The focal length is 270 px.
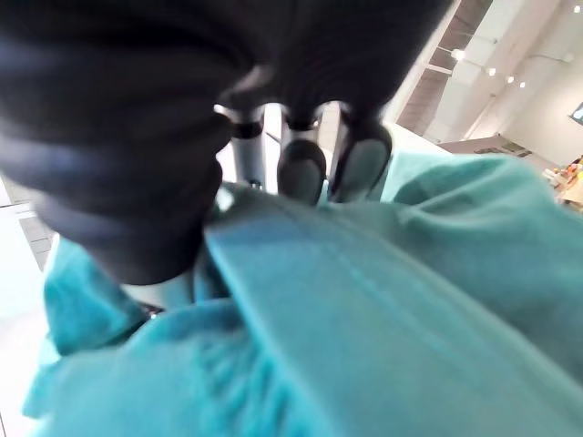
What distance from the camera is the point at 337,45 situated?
61mm

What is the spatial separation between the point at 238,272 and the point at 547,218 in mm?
136

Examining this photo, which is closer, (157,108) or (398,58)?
(157,108)

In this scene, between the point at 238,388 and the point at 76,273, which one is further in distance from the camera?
the point at 76,273

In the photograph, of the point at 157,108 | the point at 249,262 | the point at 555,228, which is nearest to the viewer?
the point at 157,108

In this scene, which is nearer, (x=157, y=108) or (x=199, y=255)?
(x=157, y=108)

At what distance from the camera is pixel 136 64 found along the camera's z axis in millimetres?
39

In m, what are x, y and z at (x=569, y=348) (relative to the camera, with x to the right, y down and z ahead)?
(0.098, 0.041, 0.090)

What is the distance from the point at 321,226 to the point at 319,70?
0.04m

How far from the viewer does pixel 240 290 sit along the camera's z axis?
2.48 inches

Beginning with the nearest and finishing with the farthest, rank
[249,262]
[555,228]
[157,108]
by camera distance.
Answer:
[157,108] → [249,262] → [555,228]

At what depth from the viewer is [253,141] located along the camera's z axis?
0.11 meters

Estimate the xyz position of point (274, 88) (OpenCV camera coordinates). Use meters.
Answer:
(-0.002, -0.037, 0.072)

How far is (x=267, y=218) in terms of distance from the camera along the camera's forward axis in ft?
0.25

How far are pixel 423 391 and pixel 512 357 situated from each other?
30 millimetres

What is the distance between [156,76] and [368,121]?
0.225 ft

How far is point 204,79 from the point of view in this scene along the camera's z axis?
0.154ft

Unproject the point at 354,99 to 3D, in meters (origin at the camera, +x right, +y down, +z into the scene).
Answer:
(0.021, -0.037, 0.079)

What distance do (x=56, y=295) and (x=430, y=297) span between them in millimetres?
108

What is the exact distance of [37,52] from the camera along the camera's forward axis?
0.115 ft

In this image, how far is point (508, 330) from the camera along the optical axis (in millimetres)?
71

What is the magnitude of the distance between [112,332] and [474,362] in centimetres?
10.0

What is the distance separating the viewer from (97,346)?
0.288 ft
